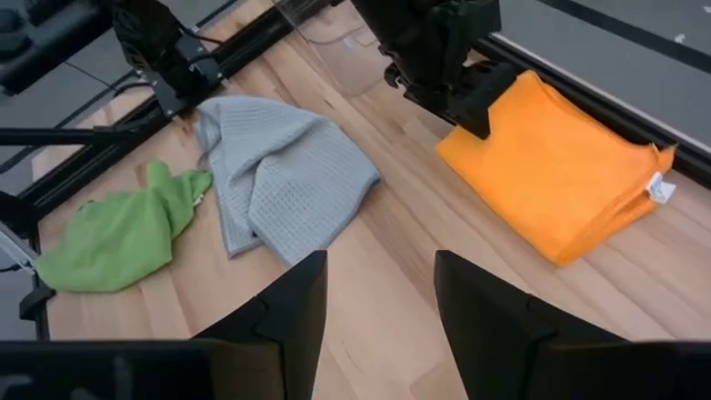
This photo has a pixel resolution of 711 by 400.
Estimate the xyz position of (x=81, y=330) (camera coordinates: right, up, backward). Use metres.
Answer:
(-0.373, -0.176, -0.492)

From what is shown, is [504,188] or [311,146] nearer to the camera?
[504,188]

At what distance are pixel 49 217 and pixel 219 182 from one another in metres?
0.356

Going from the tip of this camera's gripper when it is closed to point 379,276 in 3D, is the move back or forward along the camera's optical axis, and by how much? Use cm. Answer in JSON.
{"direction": "forward", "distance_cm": 29.1}

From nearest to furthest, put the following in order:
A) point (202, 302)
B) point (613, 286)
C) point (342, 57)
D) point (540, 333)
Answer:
point (540, 333)
point (613, 286)
point (202, 302)
point (342, 57)

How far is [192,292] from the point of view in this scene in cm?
46.5

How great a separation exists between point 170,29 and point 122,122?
20.3 centimetres

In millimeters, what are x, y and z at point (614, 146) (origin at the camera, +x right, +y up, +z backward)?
(271, 59, -367)

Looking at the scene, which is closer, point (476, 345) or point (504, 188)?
point (476, 345)

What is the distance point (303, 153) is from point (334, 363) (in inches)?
10.84

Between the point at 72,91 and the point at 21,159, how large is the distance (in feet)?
0.795

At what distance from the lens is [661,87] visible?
134.2 cm

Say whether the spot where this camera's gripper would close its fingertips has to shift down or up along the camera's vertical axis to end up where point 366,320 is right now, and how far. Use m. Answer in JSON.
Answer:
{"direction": "down", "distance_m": 0.107}

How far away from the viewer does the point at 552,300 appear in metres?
0.339

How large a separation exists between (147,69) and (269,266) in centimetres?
39.6

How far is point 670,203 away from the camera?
347mm

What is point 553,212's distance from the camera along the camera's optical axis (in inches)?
13.80

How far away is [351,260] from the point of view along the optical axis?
420 millimetres

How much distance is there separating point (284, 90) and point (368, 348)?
421mm

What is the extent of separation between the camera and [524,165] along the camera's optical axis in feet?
1.253

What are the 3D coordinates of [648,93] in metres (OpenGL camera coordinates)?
(1.122, 0.413, -1.346)

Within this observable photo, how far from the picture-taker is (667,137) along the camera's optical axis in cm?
35.8

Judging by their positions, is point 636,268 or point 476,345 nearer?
point 476,345

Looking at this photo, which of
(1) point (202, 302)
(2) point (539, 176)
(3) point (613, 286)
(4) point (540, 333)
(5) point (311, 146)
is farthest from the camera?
(5) point (311, 146)

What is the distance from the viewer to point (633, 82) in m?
1.384

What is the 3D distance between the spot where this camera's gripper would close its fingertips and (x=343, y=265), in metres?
0.316

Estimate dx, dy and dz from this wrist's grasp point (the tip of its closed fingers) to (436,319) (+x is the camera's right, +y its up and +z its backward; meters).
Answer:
(0.075, -0.099, -0.253)
